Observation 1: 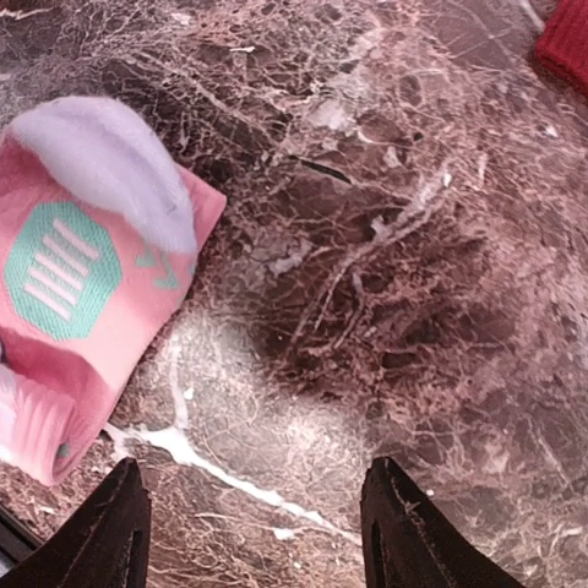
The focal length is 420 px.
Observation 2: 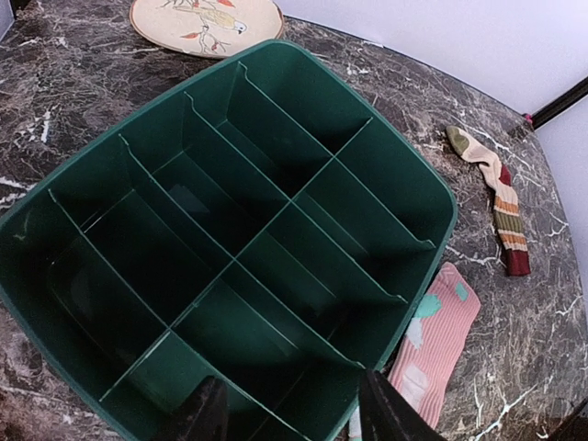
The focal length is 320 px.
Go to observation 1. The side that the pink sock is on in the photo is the left.
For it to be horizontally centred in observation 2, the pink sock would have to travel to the left.
